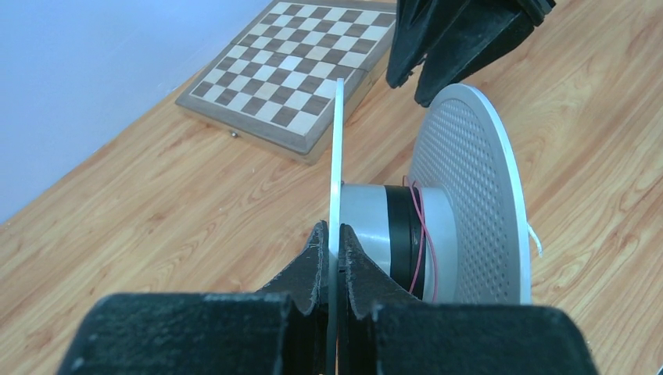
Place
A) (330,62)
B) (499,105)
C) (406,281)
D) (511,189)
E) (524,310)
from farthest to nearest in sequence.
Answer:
(330,62) > (499,105) > (406,281) > (511,189) > (524,310)

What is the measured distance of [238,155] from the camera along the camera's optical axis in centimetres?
46.3

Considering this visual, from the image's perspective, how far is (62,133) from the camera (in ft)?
1.746

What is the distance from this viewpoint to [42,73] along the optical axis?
48.0 cm

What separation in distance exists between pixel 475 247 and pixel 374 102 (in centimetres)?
32.4

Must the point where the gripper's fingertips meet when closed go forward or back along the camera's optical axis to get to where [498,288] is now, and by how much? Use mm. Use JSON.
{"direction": "back", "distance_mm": 25}

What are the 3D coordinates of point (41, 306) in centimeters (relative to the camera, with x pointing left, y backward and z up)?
(37.4, -42.3, -14.7)

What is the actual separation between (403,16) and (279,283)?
7.77 inches

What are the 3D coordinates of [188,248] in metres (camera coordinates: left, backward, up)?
(0.179, -0.403, -0.070)

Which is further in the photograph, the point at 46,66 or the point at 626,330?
the point at 46,66

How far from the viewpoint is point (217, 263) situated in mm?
378

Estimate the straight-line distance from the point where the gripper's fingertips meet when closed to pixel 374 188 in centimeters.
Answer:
5.2

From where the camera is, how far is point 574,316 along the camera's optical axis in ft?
0.839

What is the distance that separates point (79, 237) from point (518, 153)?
573 mm

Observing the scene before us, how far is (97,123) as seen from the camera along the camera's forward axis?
21.88 inches

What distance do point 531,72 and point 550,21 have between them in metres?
0.094

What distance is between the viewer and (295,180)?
1.342 feet

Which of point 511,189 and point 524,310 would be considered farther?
point 511,189

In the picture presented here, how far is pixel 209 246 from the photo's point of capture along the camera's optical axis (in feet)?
1.297

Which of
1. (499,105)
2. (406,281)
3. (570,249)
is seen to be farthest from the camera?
(499,105)

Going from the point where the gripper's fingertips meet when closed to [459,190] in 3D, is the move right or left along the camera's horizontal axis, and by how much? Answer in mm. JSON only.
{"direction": "right", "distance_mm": 62}

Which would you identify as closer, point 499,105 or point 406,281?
point 406,281

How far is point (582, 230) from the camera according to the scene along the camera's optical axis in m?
0.286

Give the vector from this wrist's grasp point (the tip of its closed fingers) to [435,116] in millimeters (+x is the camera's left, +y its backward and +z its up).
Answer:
(-60, -53, 62)

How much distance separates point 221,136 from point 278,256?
22.8cm

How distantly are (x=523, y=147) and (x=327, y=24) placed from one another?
34.5 centimetres

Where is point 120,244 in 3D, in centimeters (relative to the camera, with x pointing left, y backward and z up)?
(28.6, -44.1, -7.1)
